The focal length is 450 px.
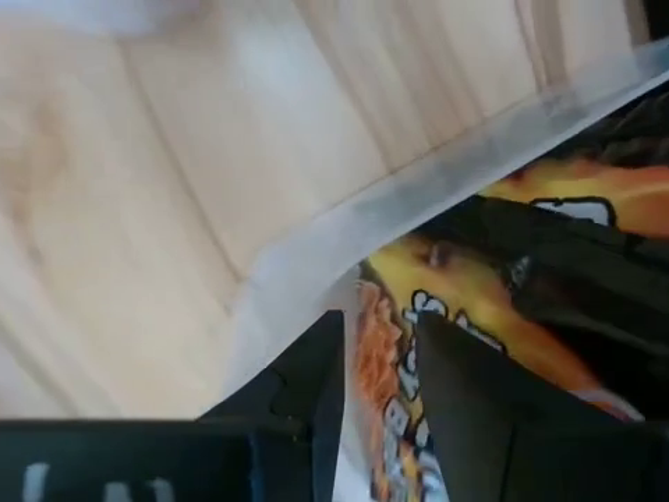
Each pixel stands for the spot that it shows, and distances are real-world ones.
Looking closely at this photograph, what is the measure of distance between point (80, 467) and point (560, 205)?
10.1 centimetres

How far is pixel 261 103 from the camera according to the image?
0.138 metres

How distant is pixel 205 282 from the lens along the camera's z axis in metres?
0.148

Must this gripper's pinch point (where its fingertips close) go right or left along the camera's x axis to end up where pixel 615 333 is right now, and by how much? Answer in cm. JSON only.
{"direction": "right", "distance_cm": 4.0}

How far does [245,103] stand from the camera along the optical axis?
137mm

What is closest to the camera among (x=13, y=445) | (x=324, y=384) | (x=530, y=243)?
(x=13, y=445)

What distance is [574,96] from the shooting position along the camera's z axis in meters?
0.156

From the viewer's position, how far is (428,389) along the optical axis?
0.299ft

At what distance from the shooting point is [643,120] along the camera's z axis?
101mm

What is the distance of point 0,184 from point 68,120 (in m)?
0.026

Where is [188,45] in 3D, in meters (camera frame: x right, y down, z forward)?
(-0.041, -0.059, 0.129)

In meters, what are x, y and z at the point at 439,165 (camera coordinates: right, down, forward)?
(0.036, -0.029, 0.154)

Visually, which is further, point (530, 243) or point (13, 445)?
point (530, 243)

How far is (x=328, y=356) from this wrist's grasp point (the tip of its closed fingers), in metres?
0.033

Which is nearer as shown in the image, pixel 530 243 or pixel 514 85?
pixel 530 243

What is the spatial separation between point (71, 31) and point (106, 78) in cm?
1.4

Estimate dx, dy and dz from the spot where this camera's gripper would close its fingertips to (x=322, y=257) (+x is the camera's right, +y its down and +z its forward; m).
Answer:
(-0.016, -0.017, 0.043)

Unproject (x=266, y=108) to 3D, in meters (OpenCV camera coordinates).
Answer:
(-0.021, -0.044, 0.139)

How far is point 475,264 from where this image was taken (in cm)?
10.7

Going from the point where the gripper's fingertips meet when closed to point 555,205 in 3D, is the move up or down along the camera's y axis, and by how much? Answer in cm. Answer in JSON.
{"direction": "up", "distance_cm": 3.0}

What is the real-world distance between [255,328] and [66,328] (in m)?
0.059

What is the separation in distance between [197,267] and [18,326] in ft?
0.182

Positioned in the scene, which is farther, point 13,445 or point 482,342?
point 482,342

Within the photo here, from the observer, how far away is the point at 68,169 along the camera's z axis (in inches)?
5.09

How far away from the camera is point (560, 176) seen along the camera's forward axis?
0.104 meters

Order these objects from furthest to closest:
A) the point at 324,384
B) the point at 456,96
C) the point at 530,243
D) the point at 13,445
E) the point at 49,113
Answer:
1. the point at 456,96
2. the point at 49,113
3. the point at 530,243
4. the point at 324,384
5. the point at 13,445
